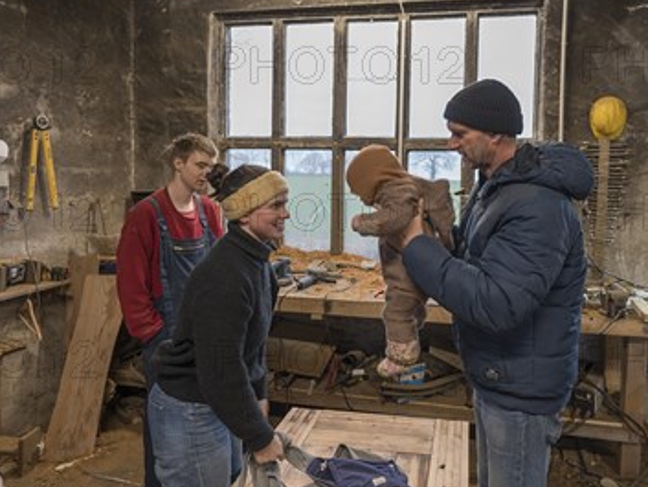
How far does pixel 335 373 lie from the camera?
3879 mm

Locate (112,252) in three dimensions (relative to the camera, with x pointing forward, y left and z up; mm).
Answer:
(4184, 1400, -67)

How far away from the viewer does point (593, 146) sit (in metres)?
3.76

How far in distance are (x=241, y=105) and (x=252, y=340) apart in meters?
3.32

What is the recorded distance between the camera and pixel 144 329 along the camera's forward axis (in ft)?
8.72

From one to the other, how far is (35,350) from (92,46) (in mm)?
2139

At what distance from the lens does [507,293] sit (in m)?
1.43

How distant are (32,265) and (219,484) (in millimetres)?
2542

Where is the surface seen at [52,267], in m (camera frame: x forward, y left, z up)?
(4.09, 1.75, -0.16)

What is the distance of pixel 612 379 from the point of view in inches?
134

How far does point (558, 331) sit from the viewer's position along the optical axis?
1594 millimetres

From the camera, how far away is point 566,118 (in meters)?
3.86

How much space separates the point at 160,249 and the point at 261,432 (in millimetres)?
1328

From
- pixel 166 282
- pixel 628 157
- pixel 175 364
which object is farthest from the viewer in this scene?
pixel 628 157

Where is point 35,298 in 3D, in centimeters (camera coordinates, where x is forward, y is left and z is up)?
(398, 180, -35)

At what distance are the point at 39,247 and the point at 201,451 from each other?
8.89 feet

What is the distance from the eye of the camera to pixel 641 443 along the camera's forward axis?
3.31 metres

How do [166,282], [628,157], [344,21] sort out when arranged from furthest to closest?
1. [344,21]
2. [628,157]
3. [166,282]

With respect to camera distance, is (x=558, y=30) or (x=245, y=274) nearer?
(x=245, y=274)

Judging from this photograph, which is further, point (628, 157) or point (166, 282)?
point (628, 157)

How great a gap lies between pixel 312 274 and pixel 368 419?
1.69 m

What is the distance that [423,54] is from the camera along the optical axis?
4.28 meters

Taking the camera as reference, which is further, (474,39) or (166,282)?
(474,39)
